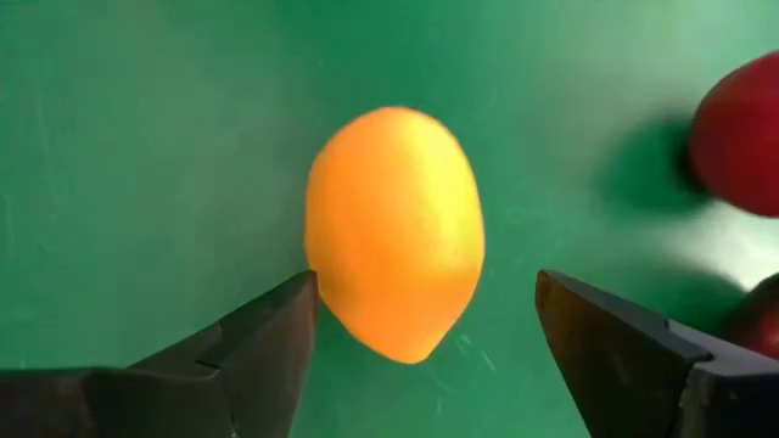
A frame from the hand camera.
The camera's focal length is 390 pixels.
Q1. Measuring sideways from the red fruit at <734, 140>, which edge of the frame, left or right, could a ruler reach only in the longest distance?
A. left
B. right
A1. A

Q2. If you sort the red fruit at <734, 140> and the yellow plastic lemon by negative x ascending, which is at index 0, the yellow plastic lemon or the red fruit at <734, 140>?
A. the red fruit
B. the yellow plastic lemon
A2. A

